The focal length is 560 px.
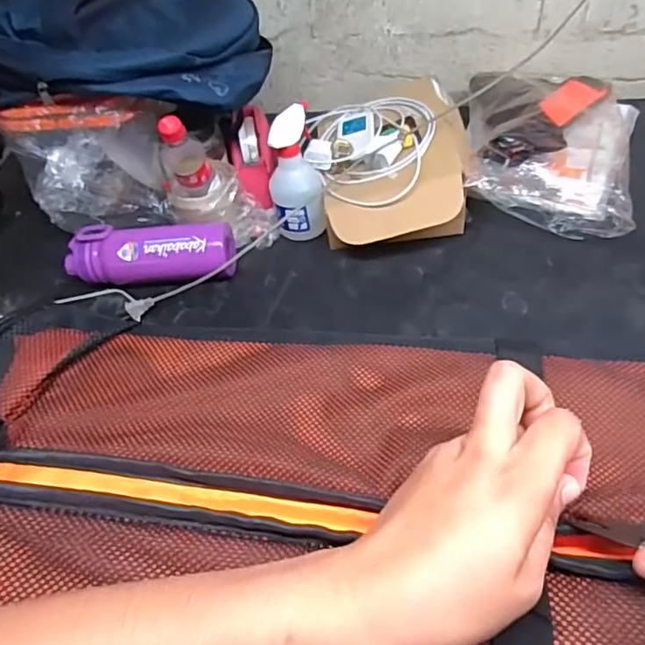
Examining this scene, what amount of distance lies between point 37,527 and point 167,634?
107 millimetres

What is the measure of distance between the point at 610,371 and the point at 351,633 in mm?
208

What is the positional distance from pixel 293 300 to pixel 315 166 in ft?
0.703

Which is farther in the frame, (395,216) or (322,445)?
(395,216)

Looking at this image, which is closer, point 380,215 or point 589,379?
point 589,379

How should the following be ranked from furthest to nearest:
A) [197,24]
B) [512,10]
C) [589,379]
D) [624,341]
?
1. [512,10]
2. [197,24]
3. [624,341]
4. [589,379]

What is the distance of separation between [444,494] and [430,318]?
21.21 inches

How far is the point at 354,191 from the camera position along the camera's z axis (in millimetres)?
809

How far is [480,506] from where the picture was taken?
212mm

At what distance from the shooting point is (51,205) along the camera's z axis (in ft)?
2.721

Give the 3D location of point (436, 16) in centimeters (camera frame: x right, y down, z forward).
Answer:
(21.3, -56.8, 101.4)

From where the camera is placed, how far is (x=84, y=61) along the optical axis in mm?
719

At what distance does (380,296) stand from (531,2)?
0.641 metres

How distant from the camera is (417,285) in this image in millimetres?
784

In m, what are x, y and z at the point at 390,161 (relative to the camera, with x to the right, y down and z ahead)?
(0.101, -0.236, 0.808)

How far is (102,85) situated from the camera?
726 millimetres

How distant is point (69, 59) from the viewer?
72.9 cm

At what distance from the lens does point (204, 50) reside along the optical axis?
76.5 centimetres

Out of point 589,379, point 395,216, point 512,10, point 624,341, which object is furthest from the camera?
point 512,10

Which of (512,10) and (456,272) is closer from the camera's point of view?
(456,272)

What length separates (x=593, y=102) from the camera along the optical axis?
35.13 inches

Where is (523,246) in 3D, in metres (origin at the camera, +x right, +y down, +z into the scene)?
(0.294, -0.111, 0.797)

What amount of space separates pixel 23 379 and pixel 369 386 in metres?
0.206
